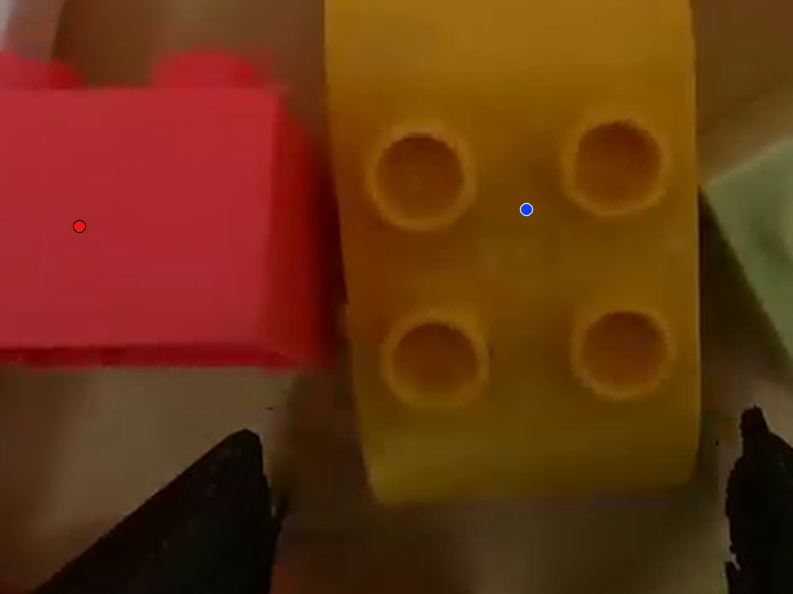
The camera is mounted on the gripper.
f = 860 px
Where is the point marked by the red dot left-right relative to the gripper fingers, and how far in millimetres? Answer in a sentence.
I need to move sideways to line up with the point marked by the red dot, and the move is 32 millimetres left.
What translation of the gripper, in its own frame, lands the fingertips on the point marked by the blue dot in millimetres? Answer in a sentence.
Getting the fingertips onto the point marked by the blue dot requires moving 3 millimetres right, 37 millimetres up and 5 millimetres back.
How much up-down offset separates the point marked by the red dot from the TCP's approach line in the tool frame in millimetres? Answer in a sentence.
In end-effector coordinates, the vertical delta from the gripper's pointing axis to the point marked by the red dot is 40 millimetres up.
